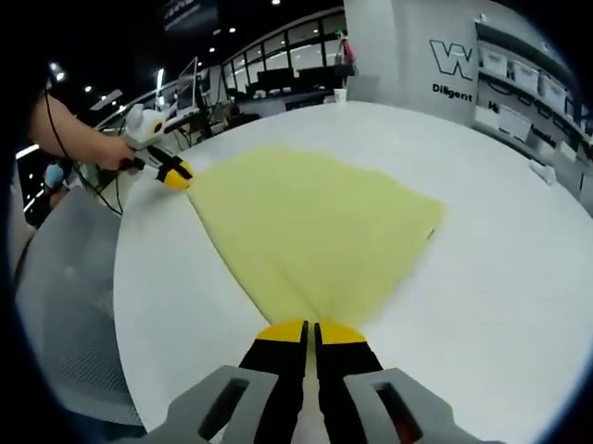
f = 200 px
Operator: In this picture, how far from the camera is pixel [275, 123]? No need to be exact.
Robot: roughly 60 centimeters
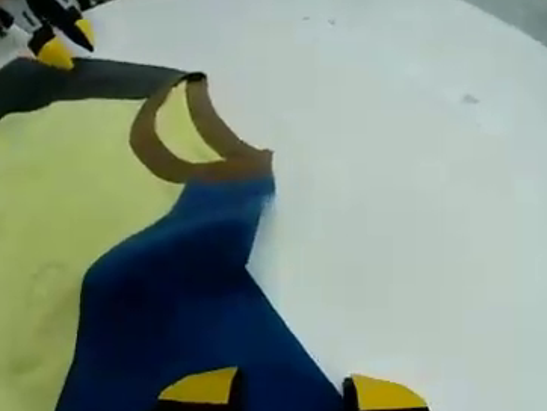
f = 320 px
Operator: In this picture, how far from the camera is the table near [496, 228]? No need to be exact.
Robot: roughly 16 centimeters
